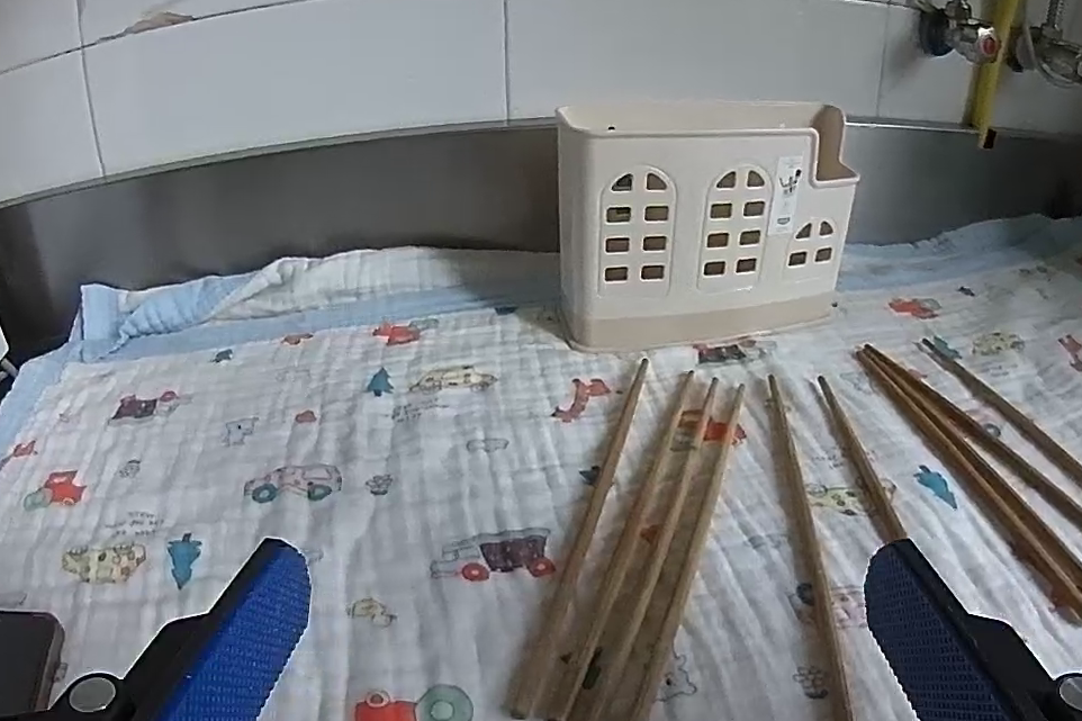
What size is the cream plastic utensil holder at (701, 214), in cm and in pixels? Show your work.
Physical span ~ 15.9 cm
Opposite edges: (706, 102), (712, 342)
Span in the image = sqrt((712 - 706)**2 + (342 - 102)**2) = 240 px
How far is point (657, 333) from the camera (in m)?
0.44
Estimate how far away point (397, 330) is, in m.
0.46
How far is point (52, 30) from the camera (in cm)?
36.9
